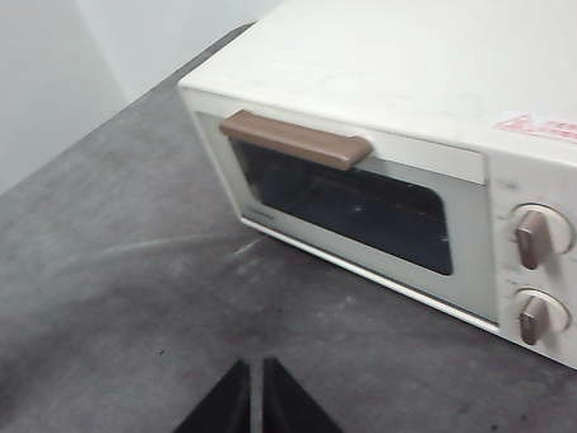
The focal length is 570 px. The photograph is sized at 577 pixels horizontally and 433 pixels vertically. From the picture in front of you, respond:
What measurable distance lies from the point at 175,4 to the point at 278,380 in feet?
3.836

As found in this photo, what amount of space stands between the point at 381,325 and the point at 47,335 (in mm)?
363

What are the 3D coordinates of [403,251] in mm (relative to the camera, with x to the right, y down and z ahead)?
(91, 28, 464)

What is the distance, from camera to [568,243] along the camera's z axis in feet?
1.092

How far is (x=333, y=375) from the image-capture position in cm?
48.0

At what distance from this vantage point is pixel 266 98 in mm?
451

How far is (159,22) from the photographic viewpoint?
4.051ft

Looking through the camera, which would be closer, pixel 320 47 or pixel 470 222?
pixel 470 222

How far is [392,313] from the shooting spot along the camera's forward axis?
512 mm

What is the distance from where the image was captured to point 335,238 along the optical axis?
0.528 meters

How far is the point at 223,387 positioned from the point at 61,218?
742 millimetres

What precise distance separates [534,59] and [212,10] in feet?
2.722

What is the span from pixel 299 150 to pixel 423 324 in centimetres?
19.3

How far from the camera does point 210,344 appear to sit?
54.1 cm

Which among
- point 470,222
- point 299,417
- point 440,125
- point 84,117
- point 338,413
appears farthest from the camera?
point 84,117

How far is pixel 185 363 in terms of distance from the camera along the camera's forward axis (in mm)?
531

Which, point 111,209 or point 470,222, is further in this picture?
point 111,209

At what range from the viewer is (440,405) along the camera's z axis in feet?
1.430

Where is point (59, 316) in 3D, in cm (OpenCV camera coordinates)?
(-25.8, 11.3, 63.0)

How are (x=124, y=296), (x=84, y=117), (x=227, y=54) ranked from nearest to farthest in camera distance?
(x=227, y=54) < (x=124, y=296) < (x=84, y=117)

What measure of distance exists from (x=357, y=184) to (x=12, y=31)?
122.5cm

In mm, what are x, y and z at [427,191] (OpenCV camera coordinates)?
(93, -17, 395)

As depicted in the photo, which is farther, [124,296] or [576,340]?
[124,296]
